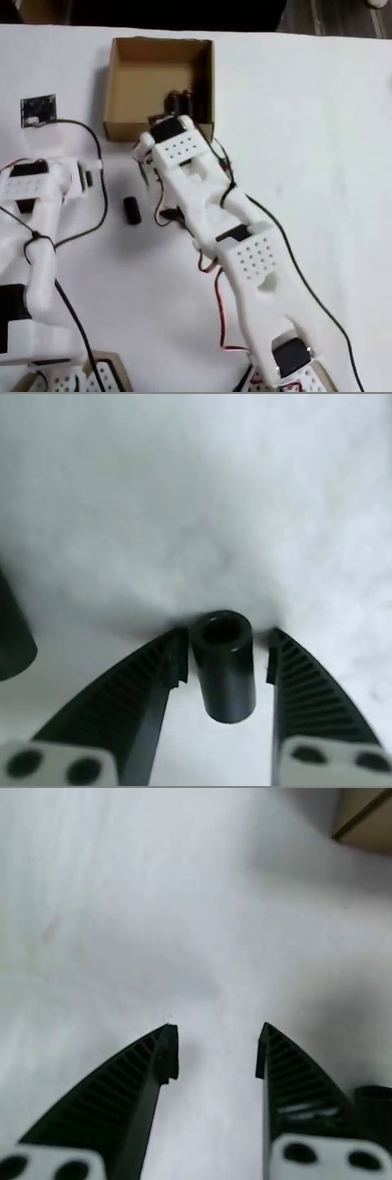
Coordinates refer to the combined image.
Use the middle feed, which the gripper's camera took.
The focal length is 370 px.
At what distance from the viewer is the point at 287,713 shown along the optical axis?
9.0 cm

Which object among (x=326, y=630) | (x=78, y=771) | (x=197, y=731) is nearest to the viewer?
(x=78, y=771)

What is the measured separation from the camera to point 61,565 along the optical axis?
0.344 ft

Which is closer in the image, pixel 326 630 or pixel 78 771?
pixel 78 771

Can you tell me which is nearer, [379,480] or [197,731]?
[379,480]

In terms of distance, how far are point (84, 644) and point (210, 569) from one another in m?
0.051

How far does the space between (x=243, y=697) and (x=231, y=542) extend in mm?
57

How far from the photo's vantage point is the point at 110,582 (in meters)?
0.108

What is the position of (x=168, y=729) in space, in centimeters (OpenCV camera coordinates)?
(-1.2, 6.0, 15.8)

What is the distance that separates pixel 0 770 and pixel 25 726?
3.49 inches

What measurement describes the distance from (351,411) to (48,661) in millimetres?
117

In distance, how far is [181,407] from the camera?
8.0 centimetres

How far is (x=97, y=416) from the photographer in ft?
0.267

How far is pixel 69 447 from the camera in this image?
0.085m

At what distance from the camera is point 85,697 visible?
0.097m

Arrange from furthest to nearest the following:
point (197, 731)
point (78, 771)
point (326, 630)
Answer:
point (197, 731)
point (326, 630)
point (78, 771)

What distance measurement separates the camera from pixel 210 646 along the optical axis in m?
0.114

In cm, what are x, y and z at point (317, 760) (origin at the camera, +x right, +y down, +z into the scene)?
(2.5, 3.5, 7.4)

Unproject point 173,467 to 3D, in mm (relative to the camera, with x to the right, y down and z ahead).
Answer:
(-6, -29, 88)

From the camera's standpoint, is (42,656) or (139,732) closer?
(139,732)

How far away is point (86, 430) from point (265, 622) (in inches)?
2.93

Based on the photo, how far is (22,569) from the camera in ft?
0.346
